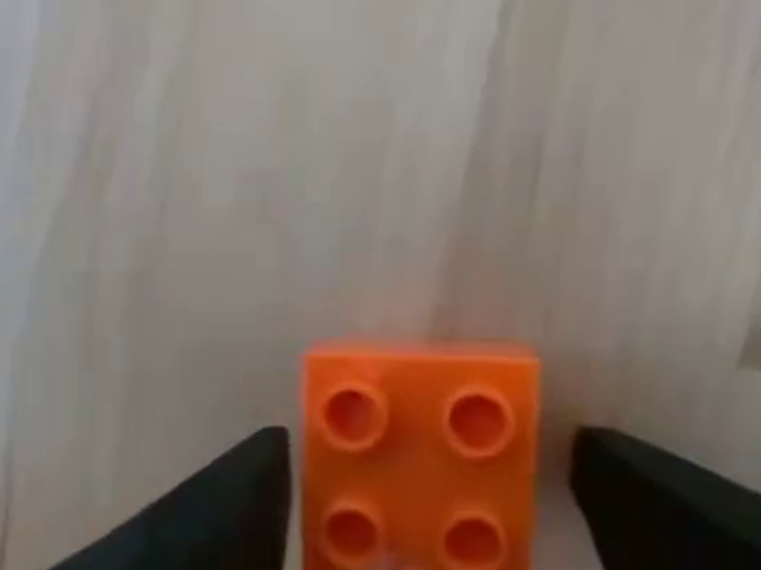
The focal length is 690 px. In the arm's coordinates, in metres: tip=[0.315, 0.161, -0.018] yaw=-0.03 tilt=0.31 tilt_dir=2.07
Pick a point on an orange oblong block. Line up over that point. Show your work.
Orange oblong block: at (420, 526)
Where the gripper would land: (441, 463)
Gap right in the picture ≈ 0.000 m
Gap up in the picture ≈ 0.001 m
Picture right, in the arm's axes = (cos(yaw), sin(yaw)) = (cos(-0.03), sin(-0.03)) = (1.000, -0.030)
Picture up, in the arm's axes = (-sin(yaw), cos(yaw)) = (0.030, 1.000)
Move = gap right × picture right + gap up × picture up = 0.000 × (1.000, -0.030) + 0.001 × (0.030, 1.000) = (0.000, 0.001) m
New position = tip + move = (0.315, 0.161) + (0.000, 0.001) = (0.315, 0.162) m
Distance to move = √(0.000² + 0.001²) = 0.001 m
Lined up before moving (within 0.02 m)? 0.001 < 0.02, so yes
